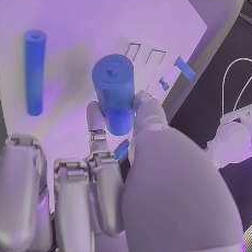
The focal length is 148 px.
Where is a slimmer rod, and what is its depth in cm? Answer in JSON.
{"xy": [34, 71], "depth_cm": 7.6}
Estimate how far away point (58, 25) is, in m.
0.084
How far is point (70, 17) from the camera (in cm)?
8.6
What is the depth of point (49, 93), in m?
0.115
